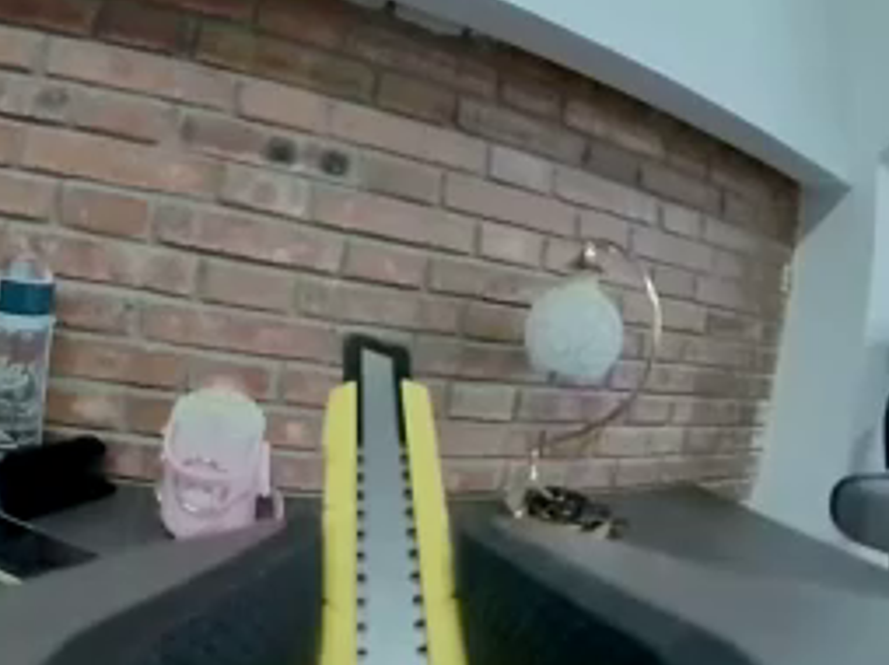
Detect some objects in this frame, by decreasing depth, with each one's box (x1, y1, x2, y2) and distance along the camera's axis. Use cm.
white globe lamp: [511, 242, 662, 528]; 64.1 cm
pink plush toy: [158, 382, 284, 539]; 47.1 cm

